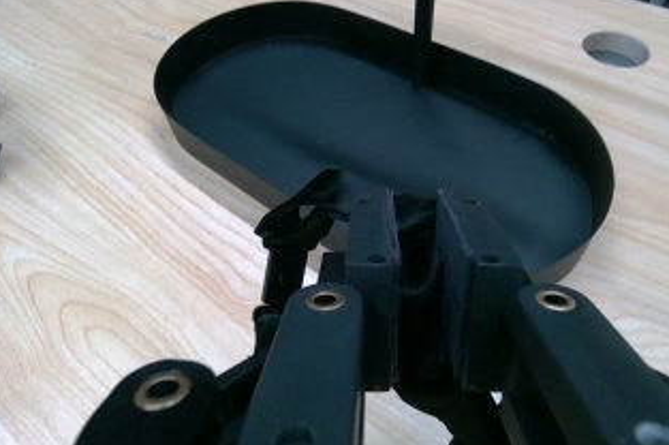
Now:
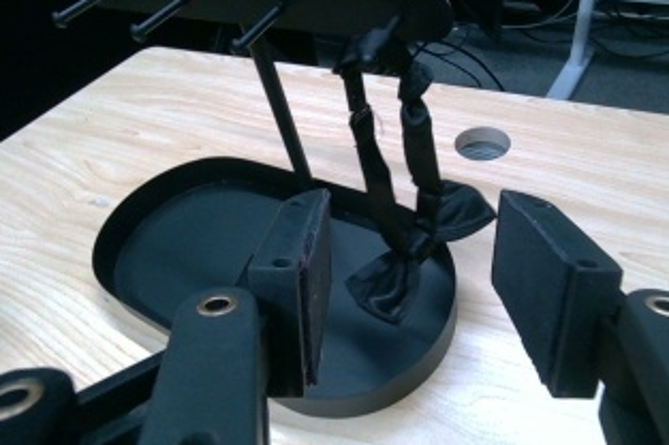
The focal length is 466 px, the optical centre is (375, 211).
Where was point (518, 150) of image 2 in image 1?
[659, 63]
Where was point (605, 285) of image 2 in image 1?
on the gripper
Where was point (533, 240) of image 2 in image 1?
on the gripper
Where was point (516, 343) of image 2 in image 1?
[665, 263]
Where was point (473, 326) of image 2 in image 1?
[612, 236]
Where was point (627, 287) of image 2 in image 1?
out of view
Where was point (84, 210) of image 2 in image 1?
[136, 41]
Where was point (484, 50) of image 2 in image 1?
hidden
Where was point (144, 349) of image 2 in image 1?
[207, 196]
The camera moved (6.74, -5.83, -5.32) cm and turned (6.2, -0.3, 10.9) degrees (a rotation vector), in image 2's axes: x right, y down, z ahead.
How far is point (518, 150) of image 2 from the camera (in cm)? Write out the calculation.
In image 1: (659, 63)
Lens distortion: small
Corrected for the turn = (659, 63) rotated by (-6.2, 0.3, -10.9) degrees = (625, 67)
Disparity in x = 625 - 518 = 107 px
Pixels from centre = 625 - 375 = 250 px
Depth = (focal length * move right - pixels from centre * move ahead) / disparity = (466 * 6.74 - 250 * (-5.32)) / 107 = (3140.84 - (-1330)) / 107 = 4470.84 / 107 = 41.8 cm
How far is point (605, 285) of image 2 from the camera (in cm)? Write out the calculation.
In image 1: it moves with the camera, so can't triangulate
Depth ≈ 7.2 cm
